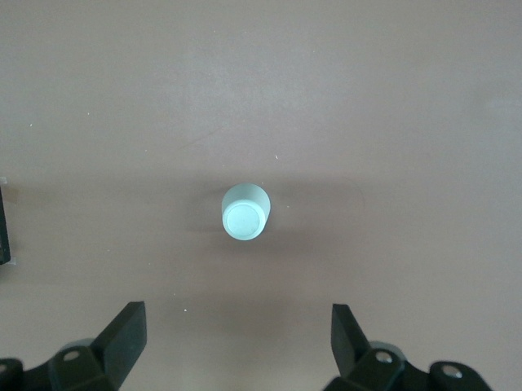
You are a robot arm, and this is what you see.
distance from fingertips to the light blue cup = 250 millimeters.
